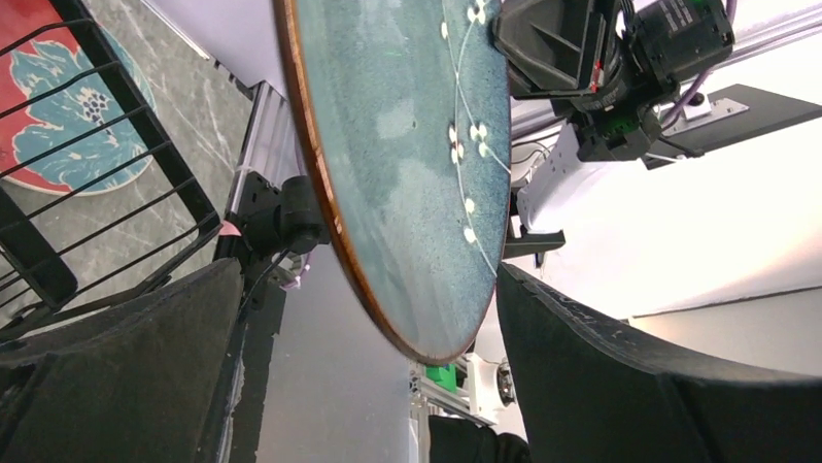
What is the forward (approach-axis) distance from the jaw tips to the dark teal plate at pixel <441, 168> in metres?
0.055 meters
How far should the hand move laterally to line up with the dark teal plate at pixel <441, 168> in metres?
0.030 meters to the right
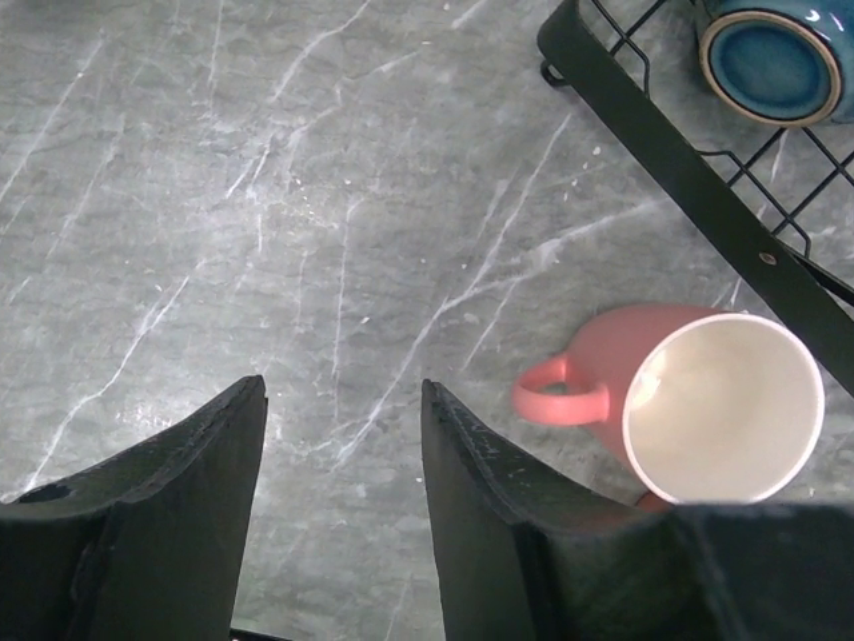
What is the forward (approach-axis) distance from the jaw tips to the pink mug at pixel <690, 379> in metres?
0.092 meters
How far should the hand move laterally to line up with the larger mug at pixel <809, 60> in metres?
0.178 meters to the right
